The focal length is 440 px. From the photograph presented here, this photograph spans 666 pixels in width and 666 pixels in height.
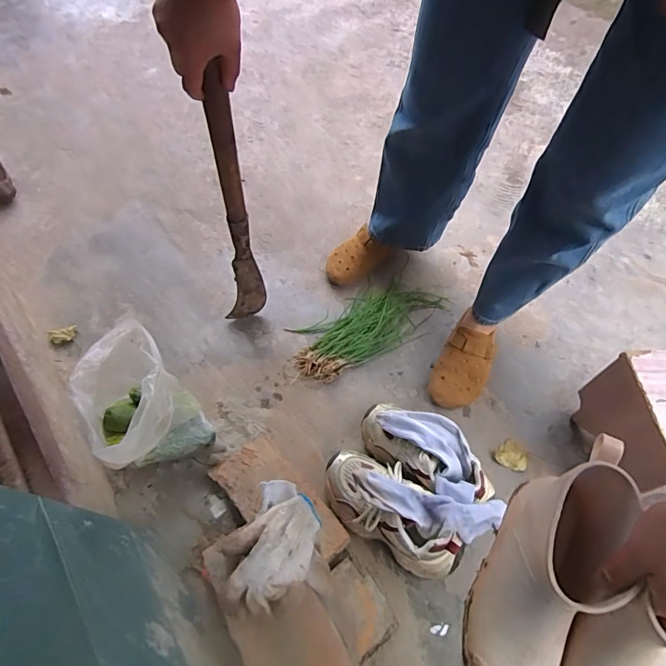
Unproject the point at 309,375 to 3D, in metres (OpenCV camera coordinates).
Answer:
(-0.048, 0.087, 0.897)

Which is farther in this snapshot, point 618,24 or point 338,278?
point 338,278

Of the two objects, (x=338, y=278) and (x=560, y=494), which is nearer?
(x=560, y=494)

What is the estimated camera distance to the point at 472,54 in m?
0.580

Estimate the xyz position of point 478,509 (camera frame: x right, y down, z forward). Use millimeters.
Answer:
(217, 263, 657)

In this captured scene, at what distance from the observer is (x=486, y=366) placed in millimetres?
875

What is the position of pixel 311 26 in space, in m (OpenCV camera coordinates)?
(-0.092, -1.309, 1.877)

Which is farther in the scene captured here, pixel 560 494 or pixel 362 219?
pixel 362 219

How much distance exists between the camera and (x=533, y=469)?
80.8cm

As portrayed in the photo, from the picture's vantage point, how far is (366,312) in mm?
970

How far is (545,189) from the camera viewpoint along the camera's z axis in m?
0.604

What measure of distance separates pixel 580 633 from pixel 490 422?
453 millimetres

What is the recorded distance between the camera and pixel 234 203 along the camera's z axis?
0.697m

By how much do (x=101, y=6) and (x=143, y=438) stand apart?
92.39 inches

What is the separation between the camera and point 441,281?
1.045m

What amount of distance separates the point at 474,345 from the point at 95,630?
70.1cm

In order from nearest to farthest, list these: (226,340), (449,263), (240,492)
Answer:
1. (240,492)
2. (226,340)
3. (449,263)

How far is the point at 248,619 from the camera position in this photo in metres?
0.540

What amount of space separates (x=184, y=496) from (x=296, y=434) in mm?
226

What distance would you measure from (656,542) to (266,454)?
561 mm

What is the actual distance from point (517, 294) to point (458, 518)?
0.382 metres

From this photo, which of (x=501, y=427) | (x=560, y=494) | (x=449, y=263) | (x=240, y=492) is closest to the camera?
(x=560, y=494)

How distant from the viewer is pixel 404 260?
3.515 feet
